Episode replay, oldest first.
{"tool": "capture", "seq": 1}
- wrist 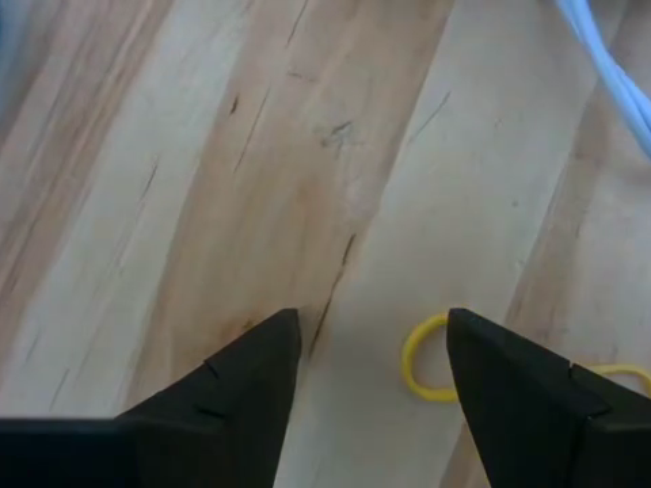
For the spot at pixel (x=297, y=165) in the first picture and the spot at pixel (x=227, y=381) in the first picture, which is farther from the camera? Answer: the spot at pixel (x=297, y=165) in the first picture
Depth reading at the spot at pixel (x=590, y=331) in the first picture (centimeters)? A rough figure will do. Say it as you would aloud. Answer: twelve centimetres
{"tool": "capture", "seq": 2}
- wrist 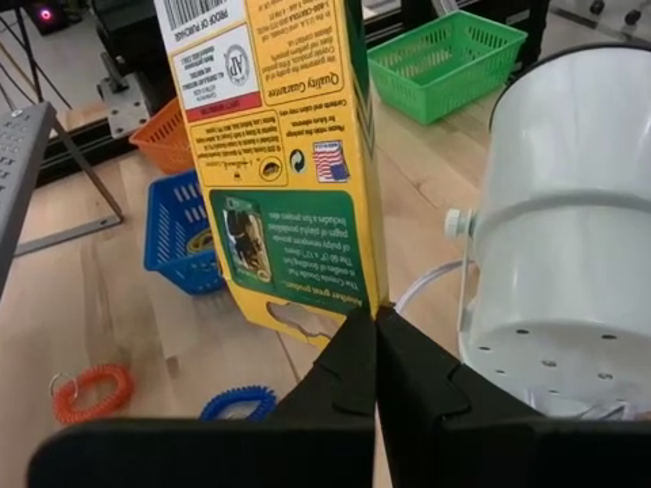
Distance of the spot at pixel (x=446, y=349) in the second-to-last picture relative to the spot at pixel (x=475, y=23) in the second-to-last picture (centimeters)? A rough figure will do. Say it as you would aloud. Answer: eight centimetres
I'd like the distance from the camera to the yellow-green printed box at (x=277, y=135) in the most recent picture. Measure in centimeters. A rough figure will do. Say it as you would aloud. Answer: ten centimetres
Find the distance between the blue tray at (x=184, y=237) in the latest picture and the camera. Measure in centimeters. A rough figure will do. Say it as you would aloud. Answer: forty-two centimetres
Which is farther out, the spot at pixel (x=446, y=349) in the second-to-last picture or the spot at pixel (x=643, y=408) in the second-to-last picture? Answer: the spot at pixel (x=446, y=349) in the second-to-last picture
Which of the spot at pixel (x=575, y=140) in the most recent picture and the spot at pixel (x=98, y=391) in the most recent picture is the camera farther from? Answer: the spot at pixel (x=98, y=391) in the most recent picture
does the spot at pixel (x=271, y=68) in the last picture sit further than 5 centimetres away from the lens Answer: yep
